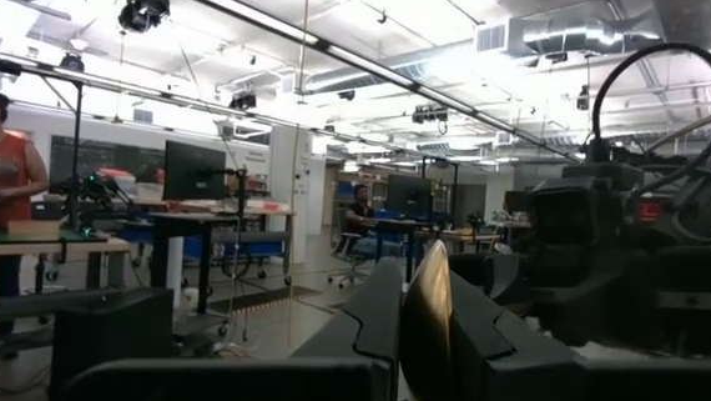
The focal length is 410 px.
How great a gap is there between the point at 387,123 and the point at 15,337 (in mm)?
4638

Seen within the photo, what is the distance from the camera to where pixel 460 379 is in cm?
6.8

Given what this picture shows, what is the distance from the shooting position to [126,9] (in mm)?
3778

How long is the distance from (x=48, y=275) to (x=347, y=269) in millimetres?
3623

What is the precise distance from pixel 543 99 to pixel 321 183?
3.323 metres

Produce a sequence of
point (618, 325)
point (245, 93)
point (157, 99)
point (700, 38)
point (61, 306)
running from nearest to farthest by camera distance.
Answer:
point (618, 325) → point (61, 306) → point (700, 38) → point (157, 99) → point (245, 93)

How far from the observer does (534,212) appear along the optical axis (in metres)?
0.304

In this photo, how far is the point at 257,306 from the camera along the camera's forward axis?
4145mm

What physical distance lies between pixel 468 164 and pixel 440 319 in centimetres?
594.4

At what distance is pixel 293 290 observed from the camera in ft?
16.088

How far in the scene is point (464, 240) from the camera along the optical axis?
482.7 cm

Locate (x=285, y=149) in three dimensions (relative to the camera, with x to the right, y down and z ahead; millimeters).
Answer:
(-976, -713, 5704)

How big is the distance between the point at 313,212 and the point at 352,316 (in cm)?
594.9

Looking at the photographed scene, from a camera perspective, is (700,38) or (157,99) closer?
(700,38)

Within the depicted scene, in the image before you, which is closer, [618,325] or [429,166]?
[618,325]

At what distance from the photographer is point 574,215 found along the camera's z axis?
0.285 m

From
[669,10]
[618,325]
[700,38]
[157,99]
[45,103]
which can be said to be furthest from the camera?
[157,99]

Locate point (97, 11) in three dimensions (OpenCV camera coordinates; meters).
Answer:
(-2.500, -1.831, 4.025)

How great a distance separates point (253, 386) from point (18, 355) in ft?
11.697

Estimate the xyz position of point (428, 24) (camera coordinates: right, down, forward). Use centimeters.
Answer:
(72.0, -172.9, 394.5)

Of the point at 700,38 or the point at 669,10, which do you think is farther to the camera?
the point at 700,38

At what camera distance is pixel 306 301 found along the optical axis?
4463 millimetres

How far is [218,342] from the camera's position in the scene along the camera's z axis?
3.108 m
